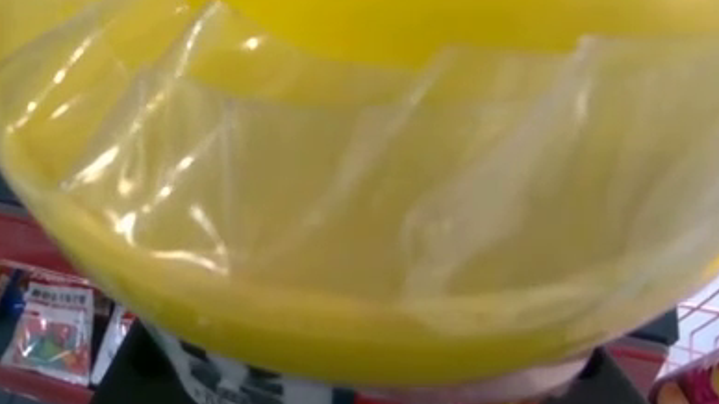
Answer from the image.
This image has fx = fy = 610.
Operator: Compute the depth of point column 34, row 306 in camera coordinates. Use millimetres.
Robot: 752 millimetres.
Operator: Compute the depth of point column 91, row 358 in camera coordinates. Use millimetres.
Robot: 733 millimetres.
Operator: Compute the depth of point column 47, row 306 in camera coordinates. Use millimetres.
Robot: 749 millimetres.
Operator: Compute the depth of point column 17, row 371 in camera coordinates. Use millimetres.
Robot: 732 millimetres.
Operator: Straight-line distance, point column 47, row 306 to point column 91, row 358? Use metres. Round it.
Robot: 0.09 metres.
